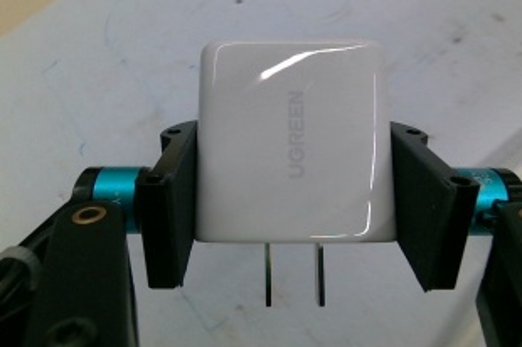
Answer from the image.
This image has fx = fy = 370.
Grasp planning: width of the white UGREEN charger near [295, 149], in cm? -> 5.0 centimetres.
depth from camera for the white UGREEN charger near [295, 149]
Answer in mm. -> 95 millimetres.
